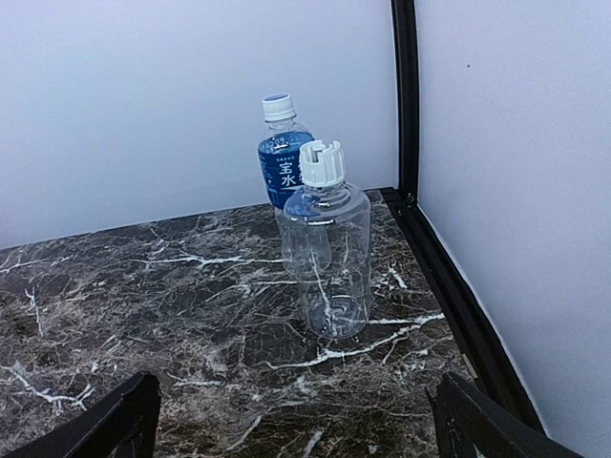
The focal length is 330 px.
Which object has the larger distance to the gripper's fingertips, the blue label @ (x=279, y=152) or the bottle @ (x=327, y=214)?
the blue label
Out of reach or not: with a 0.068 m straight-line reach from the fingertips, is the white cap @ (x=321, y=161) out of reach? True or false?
true
